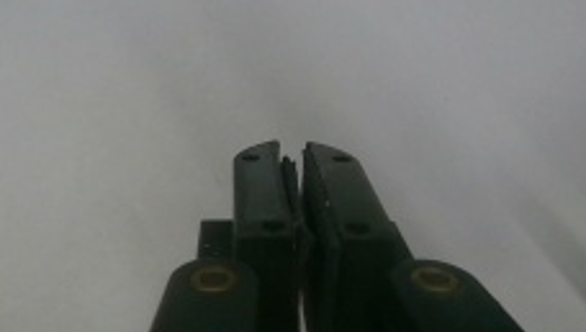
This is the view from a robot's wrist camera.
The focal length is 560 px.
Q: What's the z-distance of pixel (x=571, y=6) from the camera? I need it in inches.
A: By my estimate, pixel (x=571, y=6) is 8.6 inches from the camera.
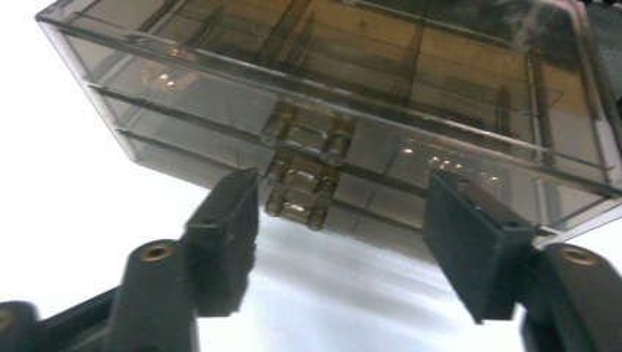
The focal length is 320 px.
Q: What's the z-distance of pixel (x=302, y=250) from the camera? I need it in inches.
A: By my estimate, pixel (x=302, y=250) is 7.6 inches from the camera.
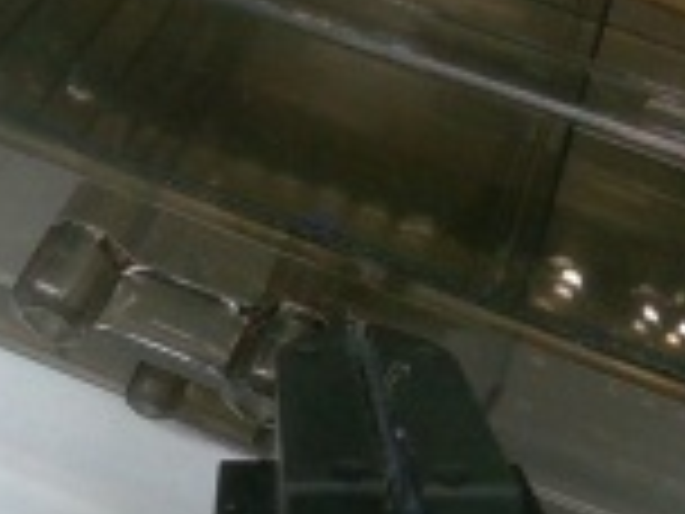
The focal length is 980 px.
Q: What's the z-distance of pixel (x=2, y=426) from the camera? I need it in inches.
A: By my estimate, pixel (x=2, y=426) is 7.4 inches from the camera.
